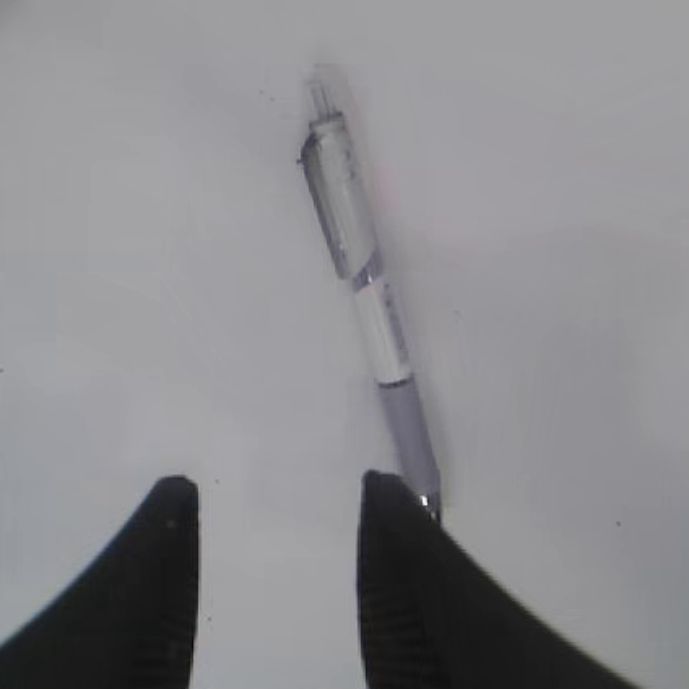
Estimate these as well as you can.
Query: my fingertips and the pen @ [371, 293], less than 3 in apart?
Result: No.
